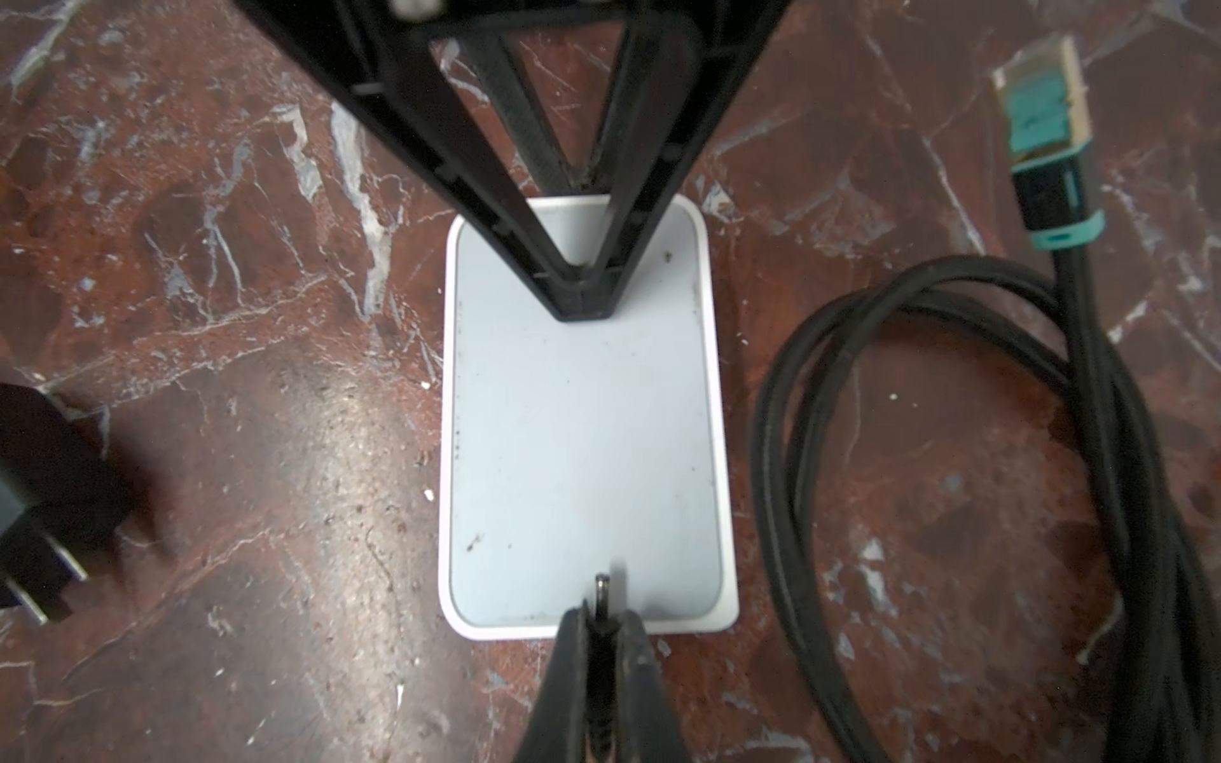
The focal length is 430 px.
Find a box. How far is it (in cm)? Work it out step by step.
Position in the image: (580, 430)
Opposite edges: (441, 433), (722, 411)
Apparent size = √((722 - 441)² + (433 - 411)²) = 282 px
Real size ≈ 7.0 cm
Depth = focal length · real size / apparent size = 430 · 7.0 / 282 = 10.7 cm
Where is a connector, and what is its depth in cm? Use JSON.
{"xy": [1041, 112], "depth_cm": 9.8}
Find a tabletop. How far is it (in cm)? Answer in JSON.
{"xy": [230, 462], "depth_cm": 12.9}
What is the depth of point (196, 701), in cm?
11.8
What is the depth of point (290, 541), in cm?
12.5
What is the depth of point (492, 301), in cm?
11.2
